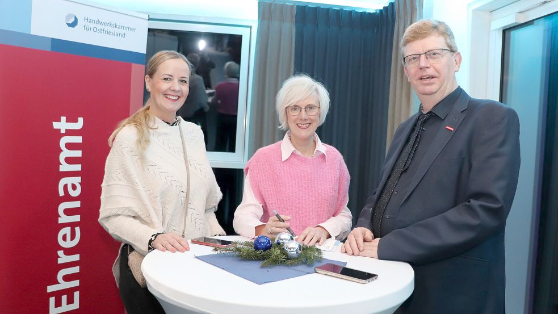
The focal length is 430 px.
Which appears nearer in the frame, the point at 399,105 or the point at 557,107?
the point at 557,107

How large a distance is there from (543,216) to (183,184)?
209 centimetres

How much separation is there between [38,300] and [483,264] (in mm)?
2217

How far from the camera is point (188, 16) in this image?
13.1 ft

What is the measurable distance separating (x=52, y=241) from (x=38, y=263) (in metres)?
0.14

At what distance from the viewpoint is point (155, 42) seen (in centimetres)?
405

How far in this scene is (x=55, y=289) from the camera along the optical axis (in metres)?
2.38

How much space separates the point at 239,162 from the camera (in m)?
4.16

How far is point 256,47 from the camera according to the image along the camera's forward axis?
390 cm

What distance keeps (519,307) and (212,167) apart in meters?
2.74

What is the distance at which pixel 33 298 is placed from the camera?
2.32 meters

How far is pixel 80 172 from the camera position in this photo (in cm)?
245

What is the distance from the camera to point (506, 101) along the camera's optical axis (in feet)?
9.40

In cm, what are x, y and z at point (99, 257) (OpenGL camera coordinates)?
(-106, -59, -255)

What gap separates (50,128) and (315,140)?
1.44 meters

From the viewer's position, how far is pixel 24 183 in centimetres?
229

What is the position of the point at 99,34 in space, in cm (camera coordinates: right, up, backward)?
(-106, 72, -254)

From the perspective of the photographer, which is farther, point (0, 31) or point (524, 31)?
point (524, 31)

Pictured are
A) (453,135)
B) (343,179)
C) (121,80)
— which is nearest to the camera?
(453,135)

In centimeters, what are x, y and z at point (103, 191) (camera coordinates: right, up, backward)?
(-74, -14, -181)

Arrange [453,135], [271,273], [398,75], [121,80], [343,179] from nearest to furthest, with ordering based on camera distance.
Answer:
1. [271,273]
2. [453,135]
3. [343,179]
4. [121,80]
5. [398,75]

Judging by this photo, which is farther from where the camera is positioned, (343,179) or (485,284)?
(343,179)

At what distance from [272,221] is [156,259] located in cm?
54
